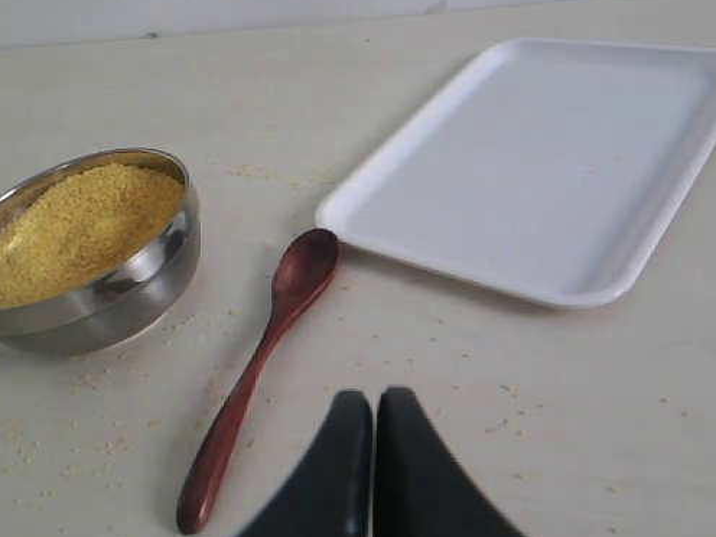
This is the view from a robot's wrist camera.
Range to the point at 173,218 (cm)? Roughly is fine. 37
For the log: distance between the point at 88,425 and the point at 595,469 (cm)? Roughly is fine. 25
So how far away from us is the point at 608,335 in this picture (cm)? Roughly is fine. 33
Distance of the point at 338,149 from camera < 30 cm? no
